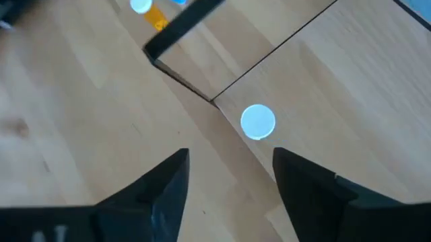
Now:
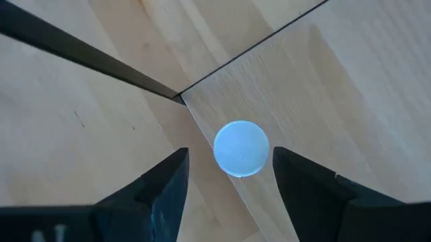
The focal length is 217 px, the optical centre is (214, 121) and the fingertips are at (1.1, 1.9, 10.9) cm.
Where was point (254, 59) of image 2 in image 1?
[263, 69]
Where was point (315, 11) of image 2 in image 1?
[302, 30]
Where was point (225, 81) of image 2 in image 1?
[243, 88]
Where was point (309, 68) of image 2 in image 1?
[303, 71]
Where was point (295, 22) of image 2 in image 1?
[289, 39]
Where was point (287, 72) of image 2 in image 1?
[287, 76]
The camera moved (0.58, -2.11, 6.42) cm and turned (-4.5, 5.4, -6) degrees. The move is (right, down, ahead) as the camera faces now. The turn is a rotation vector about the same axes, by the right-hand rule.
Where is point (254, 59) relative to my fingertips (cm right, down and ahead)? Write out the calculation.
In image 1: (263, 69)
Lens distortion: small
Without the rotation = (263, 69) rotated by (4.5, -5.4, 6) degrees = (249, 56)
Parallax in x = 249 - 254 = -5 px, too small to triangulate
Depth by eye ≈ 15.3 cm
Right of the camera = (x - centre x) · depth / focal length = (254 - 214) · 15.3 / 217 = 2.8 cm
Down from the camera = (y - centre y) · depth / focal length = (59 - 121) · 15.3 / 217 = -4.4 cm
From the fingertips = (right, down, depth) - fingertips = (2.8, -4.4, 15.3) - (1.1, 1.9, 10.9) = (1.7, -6.3, 4.4) cm
Is that point where the fingertips would close? no
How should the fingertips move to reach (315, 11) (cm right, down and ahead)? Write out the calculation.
In image 1: (302, 30)
Lens distortion: small
Without the rotation = (302, 30) rotated by (4.5, -5.4, 6) degrees = (291, 22)
Parallax in x = 291 - 315 = -24 px
Pixels from centre = 291 - 214 = 77 px
Depth = (focal length · move right - pixels from centre · move ahead) / parallax = (217 · 0.58 - 77 · 6.42) / (-24) = (125.86 - 494.34) / (-24) = -368.48 / (-24) = 15.4 cm
Right of the camera ≈ 7.2 cm
Down from the camera ≈ -8.0 cm
From the fingertips = (right, down, depth) - fingertips = (7.2, -8.0, 15.4) - (1.1, 1.9, 10.9) = (6.1, -9.9, 4.5) cm
Is that point where the fingertips would close? no
